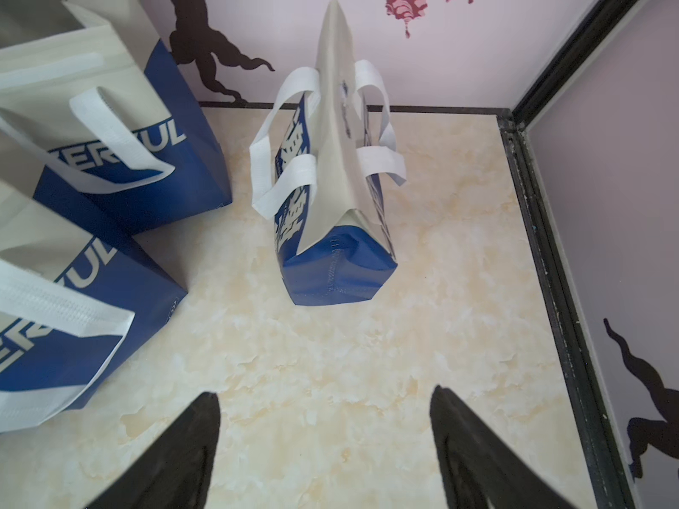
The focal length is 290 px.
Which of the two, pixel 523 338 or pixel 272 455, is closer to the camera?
pixel 272 455

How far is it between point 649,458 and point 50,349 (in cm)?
68.6

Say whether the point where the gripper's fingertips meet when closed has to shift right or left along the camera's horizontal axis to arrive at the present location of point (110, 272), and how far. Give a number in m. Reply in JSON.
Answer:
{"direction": "left", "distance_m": 0.208}

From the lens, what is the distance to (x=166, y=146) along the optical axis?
29.4 centimetres

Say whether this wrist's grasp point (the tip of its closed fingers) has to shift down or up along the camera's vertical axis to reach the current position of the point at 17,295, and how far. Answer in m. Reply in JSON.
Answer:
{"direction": "up", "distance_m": 0.023}

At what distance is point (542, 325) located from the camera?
0.43m

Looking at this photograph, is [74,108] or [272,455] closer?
[74,108]

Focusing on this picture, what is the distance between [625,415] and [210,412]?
0.57 m

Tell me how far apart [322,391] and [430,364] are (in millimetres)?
150

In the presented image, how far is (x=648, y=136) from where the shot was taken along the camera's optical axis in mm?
390

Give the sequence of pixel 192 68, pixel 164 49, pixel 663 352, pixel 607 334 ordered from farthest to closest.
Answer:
1. pixel 192 68
2. pixel 607 334
3. pixel 663 352
4. pixel 164 49

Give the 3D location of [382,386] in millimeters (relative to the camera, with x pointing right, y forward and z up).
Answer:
(56, 387, -162)

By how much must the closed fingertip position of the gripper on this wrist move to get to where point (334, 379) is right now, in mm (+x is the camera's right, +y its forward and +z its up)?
(-3, 288, -107)

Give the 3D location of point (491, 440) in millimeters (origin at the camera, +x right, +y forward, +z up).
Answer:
(37, 73, -42)

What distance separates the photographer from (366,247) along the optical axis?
0.26 metres

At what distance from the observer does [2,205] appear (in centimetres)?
16.5

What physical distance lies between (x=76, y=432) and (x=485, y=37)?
784 mm

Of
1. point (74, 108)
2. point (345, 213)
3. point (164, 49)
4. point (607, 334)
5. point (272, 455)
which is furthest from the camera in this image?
point (607, 334)

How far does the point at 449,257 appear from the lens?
45.6 cm

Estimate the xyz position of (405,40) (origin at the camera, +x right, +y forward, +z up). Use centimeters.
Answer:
(10.9, 46.8, 33.1)

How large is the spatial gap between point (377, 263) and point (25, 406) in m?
0.31

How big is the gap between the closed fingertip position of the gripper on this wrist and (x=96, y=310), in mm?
213

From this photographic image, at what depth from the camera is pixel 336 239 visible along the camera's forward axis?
0.834 feet

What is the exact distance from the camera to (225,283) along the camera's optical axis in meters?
0.41

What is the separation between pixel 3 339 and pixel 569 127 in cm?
76.3

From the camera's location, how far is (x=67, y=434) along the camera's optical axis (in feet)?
1.11

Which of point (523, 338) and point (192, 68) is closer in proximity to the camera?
point (523, 338)
